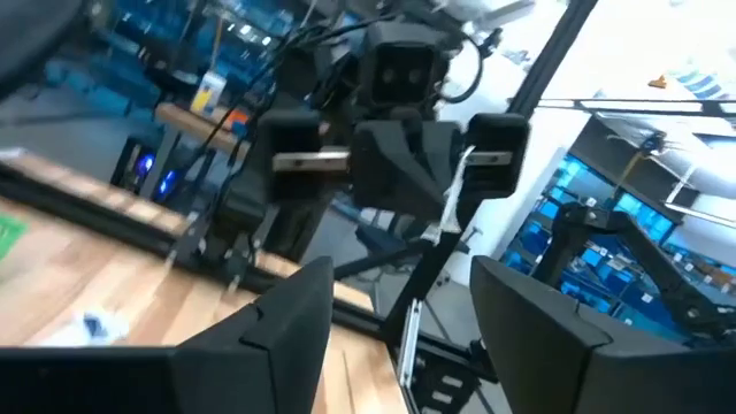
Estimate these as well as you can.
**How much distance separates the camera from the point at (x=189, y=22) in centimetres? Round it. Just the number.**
360

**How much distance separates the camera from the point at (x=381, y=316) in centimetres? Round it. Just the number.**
74

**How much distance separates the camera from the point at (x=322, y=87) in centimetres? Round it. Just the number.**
37

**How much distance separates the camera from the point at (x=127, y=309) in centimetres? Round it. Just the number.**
46

